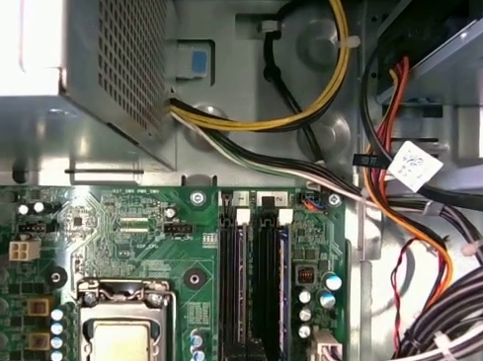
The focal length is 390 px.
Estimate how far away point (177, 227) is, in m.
0.208
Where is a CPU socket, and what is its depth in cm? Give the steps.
Location: (122, 324)
Edge pixels: (80, 341), (166, 339)
Size in pixels = √((166 − 80)² + (341 − 339)²) = 86 px
Actual size ≈ 4.5 cm
Distance = focal length × actual size / size in pixels = 390 × 4.5 / 86 = 20.4 cm
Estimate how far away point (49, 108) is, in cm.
7.8
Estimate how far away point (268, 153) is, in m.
0.215
